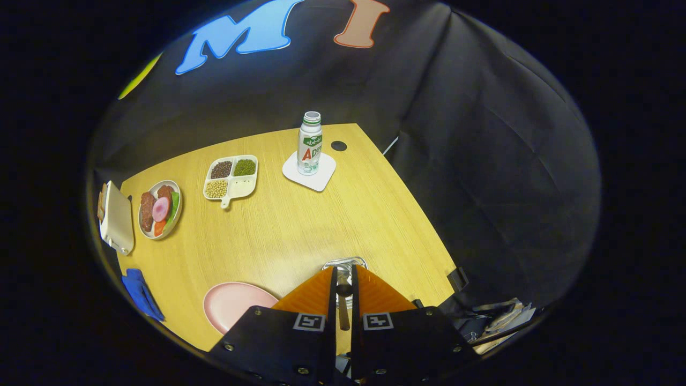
- Which of these two is further from the camera: the pink plate located at (230, 303), the point at (244, 214)?
= point at (244, 214)
- Find the real distance, not the image one, between the pink plate located at (230, 303) and the point at (446, 213). In centimetres, please. Just the number.
= 95.7
- How far does the camera sit from the point at (395, 264), in centimetres? Just the number.
= 40.2
- Depth estimate for the point at (283, 243), please. In centimetres, please. Just the number.
= 37.1
- From the camera, how far is the point at (443, 123), in centimetres? Just the number.
= 61.1
- Which is closest to the camera between the point at (279, 201) and the point at (446, 213)?
= point at (279, 201)
